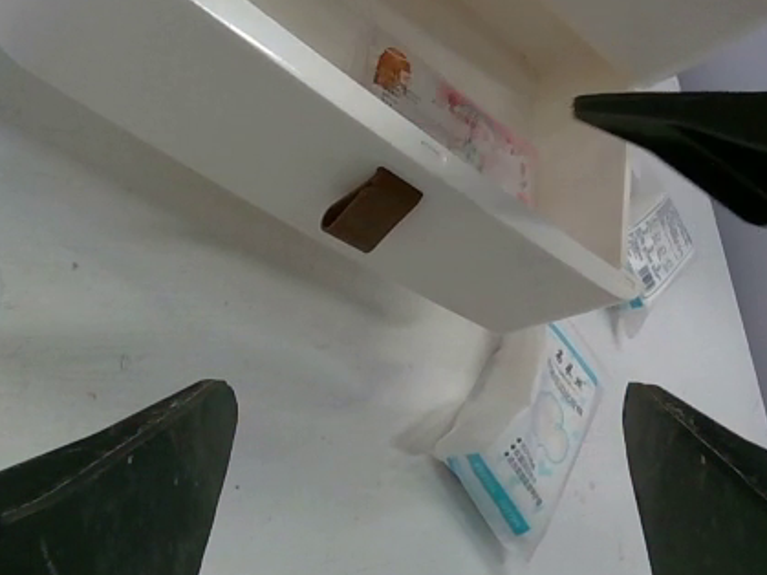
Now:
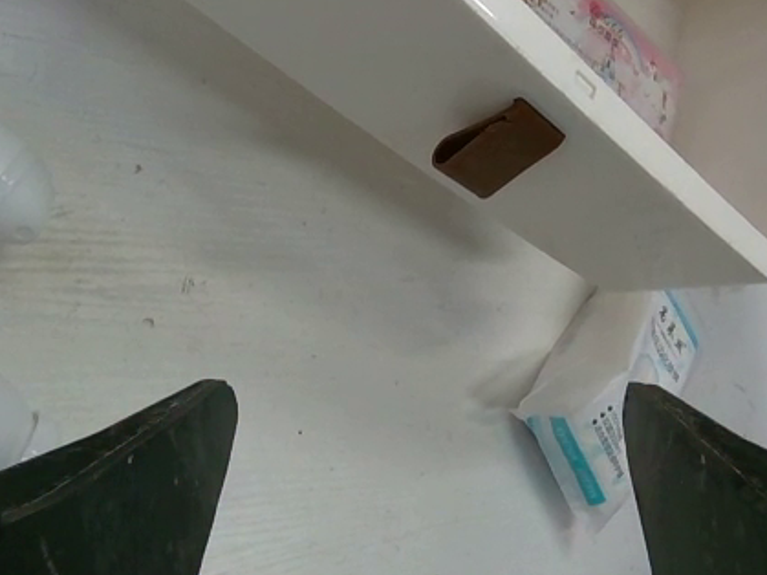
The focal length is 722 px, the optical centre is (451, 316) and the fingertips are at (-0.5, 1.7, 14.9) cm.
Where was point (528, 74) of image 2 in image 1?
[381, 146]
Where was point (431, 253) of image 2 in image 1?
[342, 322]
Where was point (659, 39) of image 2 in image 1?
[511, 121]
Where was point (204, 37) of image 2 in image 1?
[126, 154]
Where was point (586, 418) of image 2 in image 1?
[498, 451]
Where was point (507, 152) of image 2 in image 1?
[379, 211]
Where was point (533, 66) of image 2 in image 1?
[385, 139]
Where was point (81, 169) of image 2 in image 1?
[24, 269]
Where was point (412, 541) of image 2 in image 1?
out of view
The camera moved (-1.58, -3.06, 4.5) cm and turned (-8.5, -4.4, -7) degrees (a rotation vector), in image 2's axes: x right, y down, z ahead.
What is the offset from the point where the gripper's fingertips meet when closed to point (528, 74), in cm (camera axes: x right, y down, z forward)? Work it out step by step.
In image 1: (381, 146)
Lens distortion: small
Corrected for the turn = (381, 146) rotated by (8.5, 4.4, 7) degrees = (463, 25)
Disparity in x = 463 - 528 = -65 px
Pixels from centre = 463 - 451 = 12 px
Depth = (focal length * move right - pixels from centre * move ahead) / disparity = (722 * (-1.58) - 12 * 4.5) / (-65) = (-1140.76 - 54) / (-65) = -1194.76 / (-65) = 18.4 cm
Right of the camera = (x - centre x) * depth / focal length = (528 - 451) * 18.4 / 722 = 2.0 cm
Down from the camera = (y - centre y) * depth / focal length = (74 - 316) * 18.4 / 722 = -6.2 cm
From the fingertips = (right, down, depth) - fingertips = (2.0, -6.2, 18.4) - (-0.5, 1.7, 14.9) = (2.5, -7.9, 3.5) cm
Would closing now pinch that exact spot? no
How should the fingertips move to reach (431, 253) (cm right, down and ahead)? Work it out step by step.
In image 1: (342, 322)
Lens distortion: small
Corrected for the turn = (342, 322) rotated by (8.5, 4.4, 7) degrees = (404, 205)
Disparity in y = 205 - 253 = -48 px
Pixels from centre = 205 - 316 = -111 px
Depth = (focal length * move down - pixels from centre * move ahead) / disparity = (722 * (-3.06) - (-111) * 4.5) / (-48) = (-2209.32 - (-499.5)) / (-48) = -1709.82 / (-48) = 35.6 cm
Right of the camera = (x - centre x) * depth / focal length = (431 - 451) * 35.6 / 722 = -1.0 cm
Down from the camera = (y - centre y) * depth / focal length = (253 - 316) * 35.6 / 722 = -3.1 cm
From the fingertips = (right, down, depth) - fingertips = (-1.0, -3.1, 35.6) - (-0.5, 1.7, 14.9) = (-0.5, -4.8, 20.7) cm
Would closing now pinch that exact spot? no
